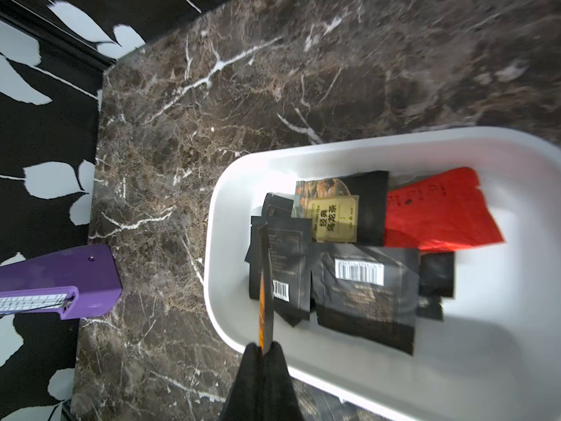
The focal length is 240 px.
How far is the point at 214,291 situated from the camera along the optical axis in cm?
22.4

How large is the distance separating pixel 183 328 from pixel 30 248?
1.233ft

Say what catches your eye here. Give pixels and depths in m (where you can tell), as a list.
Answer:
- storage box (214,233): 0.225 m
- orange tea bag (265,285)

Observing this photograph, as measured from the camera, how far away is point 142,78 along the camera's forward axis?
41.7 cm

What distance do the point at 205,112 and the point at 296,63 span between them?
142 mm

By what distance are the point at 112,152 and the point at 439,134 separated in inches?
20.95

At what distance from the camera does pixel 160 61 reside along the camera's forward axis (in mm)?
394

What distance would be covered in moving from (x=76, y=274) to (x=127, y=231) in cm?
9.8

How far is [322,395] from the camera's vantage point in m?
0.212

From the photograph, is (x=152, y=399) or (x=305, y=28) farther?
(x=152, y=399)

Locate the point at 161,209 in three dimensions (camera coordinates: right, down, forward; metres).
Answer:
(-0.193, -0.002, 0.364)

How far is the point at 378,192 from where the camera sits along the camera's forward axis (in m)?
0.197

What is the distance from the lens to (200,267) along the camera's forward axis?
1.036 ft

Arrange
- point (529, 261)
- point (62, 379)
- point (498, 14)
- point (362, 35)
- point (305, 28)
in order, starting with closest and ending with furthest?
1. point (529, 261)
2. point (498, 14)
3. point (362, 35)
4. point (305, 28)
5. point (62, 379)

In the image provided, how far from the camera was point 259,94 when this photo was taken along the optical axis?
29.2cm

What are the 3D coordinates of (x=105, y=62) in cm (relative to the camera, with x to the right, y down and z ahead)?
(-38.8, -30.4, 49.4)

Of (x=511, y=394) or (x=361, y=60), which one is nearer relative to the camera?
(x=511, y=394)

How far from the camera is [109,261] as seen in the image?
410mm
